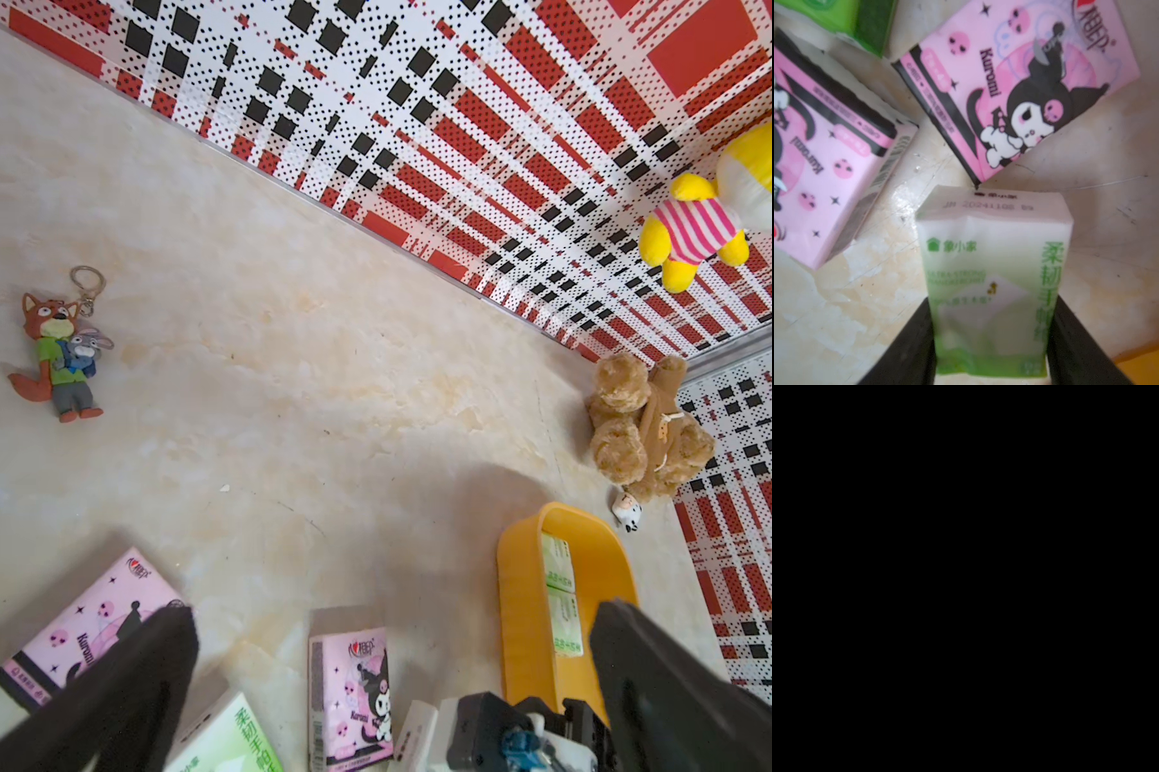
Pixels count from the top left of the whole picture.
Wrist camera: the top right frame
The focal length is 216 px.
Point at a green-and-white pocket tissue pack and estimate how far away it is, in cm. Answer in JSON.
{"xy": [992, 253], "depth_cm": 7.4}
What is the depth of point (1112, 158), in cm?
10.9
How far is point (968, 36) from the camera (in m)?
0.073
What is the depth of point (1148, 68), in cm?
9.9
